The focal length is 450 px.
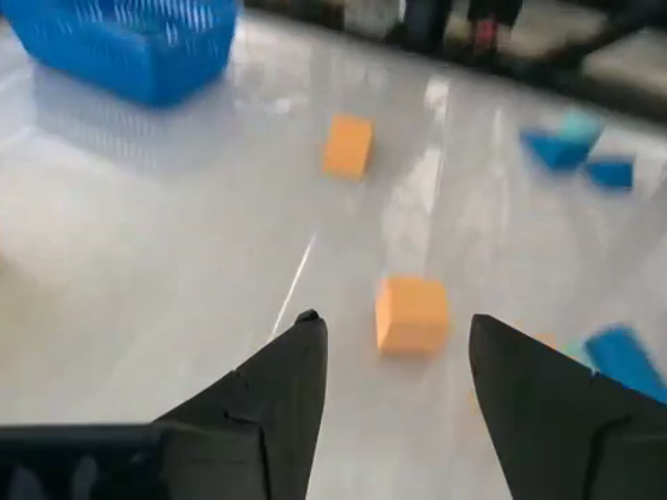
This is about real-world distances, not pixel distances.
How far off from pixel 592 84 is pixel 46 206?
1.757 ft

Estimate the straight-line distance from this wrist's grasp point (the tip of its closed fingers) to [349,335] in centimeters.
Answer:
12.6

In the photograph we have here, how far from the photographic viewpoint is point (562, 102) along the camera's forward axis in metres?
0.479

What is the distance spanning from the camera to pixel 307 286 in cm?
25.0

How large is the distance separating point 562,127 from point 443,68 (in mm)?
142

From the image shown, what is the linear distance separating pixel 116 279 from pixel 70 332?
0.035 m

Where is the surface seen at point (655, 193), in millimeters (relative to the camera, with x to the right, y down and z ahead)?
(283, -50, 377)

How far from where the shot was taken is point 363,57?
1.567 ft

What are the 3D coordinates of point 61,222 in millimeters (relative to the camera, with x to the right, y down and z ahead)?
(-151, -15, 259)

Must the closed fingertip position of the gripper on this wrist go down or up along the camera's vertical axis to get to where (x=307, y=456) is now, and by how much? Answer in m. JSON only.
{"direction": "down", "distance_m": 0.019}

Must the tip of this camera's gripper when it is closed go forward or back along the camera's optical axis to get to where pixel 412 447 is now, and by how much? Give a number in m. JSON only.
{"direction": "forward", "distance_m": 0.086}

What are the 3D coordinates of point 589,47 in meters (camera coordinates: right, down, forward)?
(0.272, -0.215, 0.460)

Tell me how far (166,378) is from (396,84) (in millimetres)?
357

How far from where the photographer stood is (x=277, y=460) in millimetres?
65

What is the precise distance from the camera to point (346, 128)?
1.076ft

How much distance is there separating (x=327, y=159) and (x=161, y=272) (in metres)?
0.142

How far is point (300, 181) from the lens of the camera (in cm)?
31.6

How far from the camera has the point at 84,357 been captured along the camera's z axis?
0.205 metres

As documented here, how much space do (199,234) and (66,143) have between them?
12.4cm

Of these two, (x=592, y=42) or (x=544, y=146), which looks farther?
(x=592, y=42)

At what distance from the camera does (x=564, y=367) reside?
0.073 m

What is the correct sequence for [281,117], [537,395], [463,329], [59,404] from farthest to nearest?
[281,117], [463,329], [59,404], [537,395]

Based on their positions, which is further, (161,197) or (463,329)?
(161,197)

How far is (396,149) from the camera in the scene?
362 mm

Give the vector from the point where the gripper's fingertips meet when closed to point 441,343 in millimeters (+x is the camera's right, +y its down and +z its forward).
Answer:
(38, 27, 116)

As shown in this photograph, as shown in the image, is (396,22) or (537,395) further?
(396,22)

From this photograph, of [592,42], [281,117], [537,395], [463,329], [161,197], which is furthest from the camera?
[592,42]
